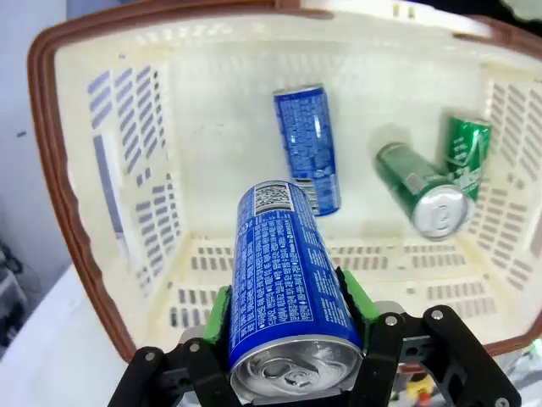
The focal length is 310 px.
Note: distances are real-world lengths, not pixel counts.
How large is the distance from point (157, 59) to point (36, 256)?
2.252 meters

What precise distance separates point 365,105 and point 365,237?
0.167 m

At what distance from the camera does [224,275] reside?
324 millimetres

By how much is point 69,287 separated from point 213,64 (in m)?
1.719

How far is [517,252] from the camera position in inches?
9.33

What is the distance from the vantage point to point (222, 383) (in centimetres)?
8.9

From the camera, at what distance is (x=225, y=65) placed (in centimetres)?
29.7

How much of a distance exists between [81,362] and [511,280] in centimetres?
150.2

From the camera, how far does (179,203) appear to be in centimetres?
35.7

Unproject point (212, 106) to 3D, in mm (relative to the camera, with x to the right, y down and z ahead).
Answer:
(-63, -112, 318)

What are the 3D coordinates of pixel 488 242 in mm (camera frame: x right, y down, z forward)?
(251, 39, 292)

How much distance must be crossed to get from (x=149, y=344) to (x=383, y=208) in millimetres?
301

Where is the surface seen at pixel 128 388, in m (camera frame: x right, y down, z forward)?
(-0.051, 0.064, 0.089)

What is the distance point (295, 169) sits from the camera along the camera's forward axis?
0.298 meters

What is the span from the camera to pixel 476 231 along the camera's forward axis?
1.042 ft

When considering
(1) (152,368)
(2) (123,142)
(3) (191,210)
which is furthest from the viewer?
(3) (191,210)

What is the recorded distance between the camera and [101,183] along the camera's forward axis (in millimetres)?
191

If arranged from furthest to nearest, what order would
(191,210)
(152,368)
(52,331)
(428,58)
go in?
(52,331)
(191,210)
(428,58)
(152,368)

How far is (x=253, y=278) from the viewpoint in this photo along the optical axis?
0.443 ft

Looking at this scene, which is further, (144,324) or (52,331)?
(52,331)

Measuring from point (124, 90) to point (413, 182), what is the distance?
0.245 m

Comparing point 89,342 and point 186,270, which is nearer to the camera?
point 186,270

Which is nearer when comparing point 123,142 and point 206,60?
point 123,142
